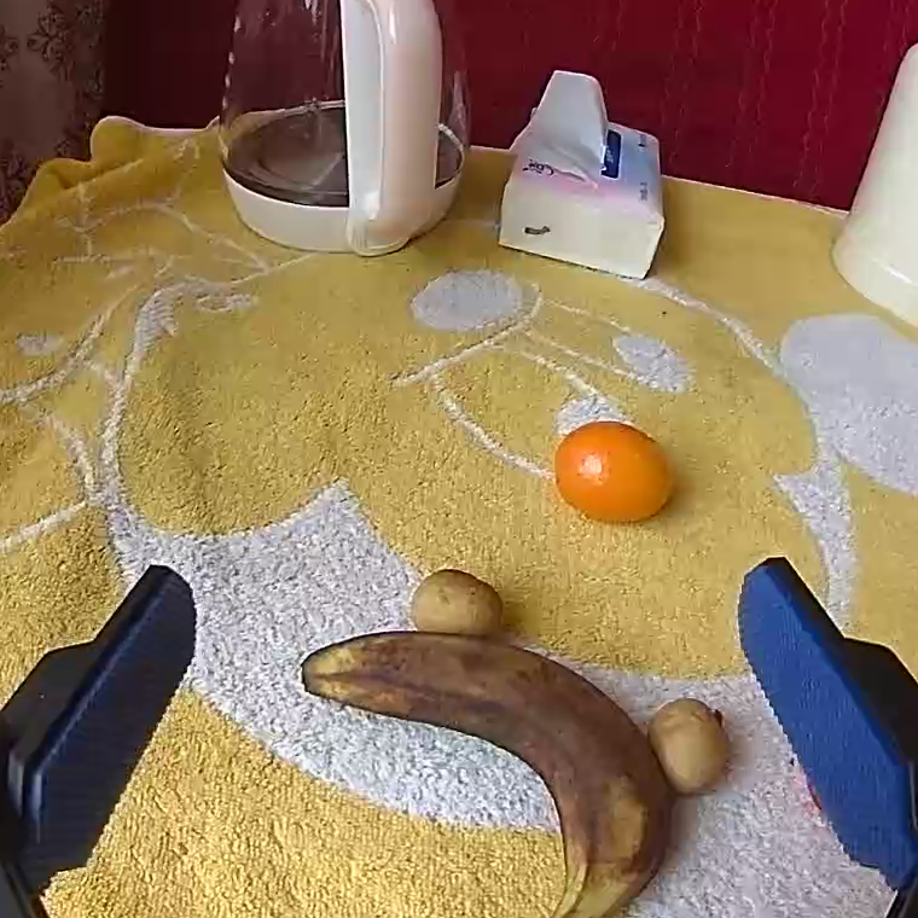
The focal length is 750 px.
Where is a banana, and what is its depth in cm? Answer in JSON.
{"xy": [497, 693], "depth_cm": 19.4}
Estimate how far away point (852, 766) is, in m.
0.070
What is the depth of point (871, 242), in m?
0.453
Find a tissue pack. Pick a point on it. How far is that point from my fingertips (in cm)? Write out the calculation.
Where the fingertips would meet: pixel (464, 558), depth ≈ 13.1 cm
Tissue pack: pixel (584, 186), depth ≈ 41.1 cm
Ahead = object depth − fingertip depth = 41.1 − 13.1 = 28.0 cm
Right of the fingertips ≈ 6.7 cm
Down from the fingertips ≈ -13.6 cm
Straight-line distance = √(ahead² + right² + down²) = √(28.0² + 6.7² + (-13.6)²) = 31.8 cm
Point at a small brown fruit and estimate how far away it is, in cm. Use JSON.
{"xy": [691, 748], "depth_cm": 18.6}
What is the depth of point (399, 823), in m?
0.180
